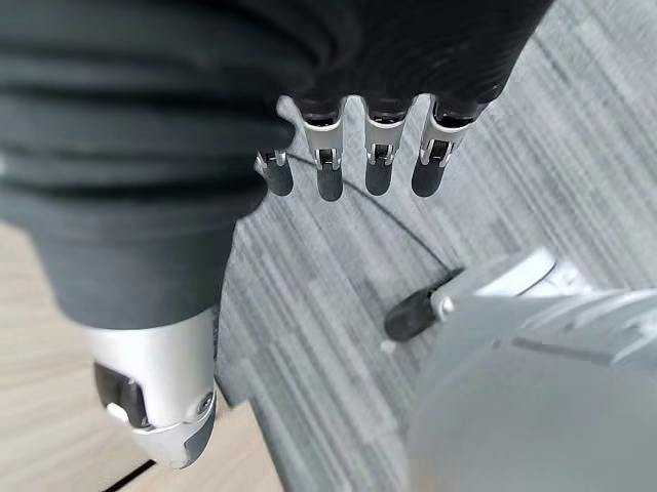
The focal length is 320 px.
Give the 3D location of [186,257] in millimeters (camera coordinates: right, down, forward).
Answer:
(-23, 0, 60)

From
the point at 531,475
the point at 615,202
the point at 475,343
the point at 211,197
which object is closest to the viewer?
the point at 211,197

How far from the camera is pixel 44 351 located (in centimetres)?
34.4

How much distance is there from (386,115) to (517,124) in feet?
1.857

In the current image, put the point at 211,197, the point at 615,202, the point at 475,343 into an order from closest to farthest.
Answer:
the point at 211,197, the point at 475,343, the point at 615,202

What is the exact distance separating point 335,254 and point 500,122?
0.364 m

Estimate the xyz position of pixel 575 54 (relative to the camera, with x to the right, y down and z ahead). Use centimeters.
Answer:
(44.6, -34.7, 53.9)

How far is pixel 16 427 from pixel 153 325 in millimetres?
349

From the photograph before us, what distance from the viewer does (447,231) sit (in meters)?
0.571

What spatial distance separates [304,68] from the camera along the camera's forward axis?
6.3 centimetres

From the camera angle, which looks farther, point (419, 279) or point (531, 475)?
point (419, 279)

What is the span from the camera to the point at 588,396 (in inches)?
5.51

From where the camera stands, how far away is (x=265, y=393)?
63.2 centimetres

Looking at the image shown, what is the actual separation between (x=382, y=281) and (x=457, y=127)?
484 millimetres

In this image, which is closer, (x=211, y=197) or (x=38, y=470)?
(x=211, y=197)

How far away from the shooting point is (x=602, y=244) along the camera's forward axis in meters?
0.530

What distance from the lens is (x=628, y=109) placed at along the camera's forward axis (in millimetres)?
526

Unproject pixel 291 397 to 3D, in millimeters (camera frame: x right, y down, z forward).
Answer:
(-40, 265, 623)

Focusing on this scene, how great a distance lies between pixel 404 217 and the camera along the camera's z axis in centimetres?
58.4

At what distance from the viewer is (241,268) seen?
63.8 cm

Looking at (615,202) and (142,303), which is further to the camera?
(615,202)

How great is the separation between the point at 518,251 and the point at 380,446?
0.427 metres

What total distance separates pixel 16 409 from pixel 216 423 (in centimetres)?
31.9
